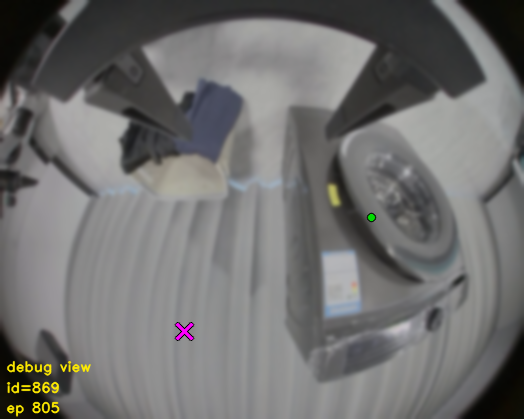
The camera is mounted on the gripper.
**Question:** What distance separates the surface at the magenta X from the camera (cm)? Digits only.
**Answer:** 57.2

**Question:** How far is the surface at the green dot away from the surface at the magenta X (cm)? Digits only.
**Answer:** 97.5

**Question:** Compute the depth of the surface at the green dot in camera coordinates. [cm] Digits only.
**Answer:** 21.3

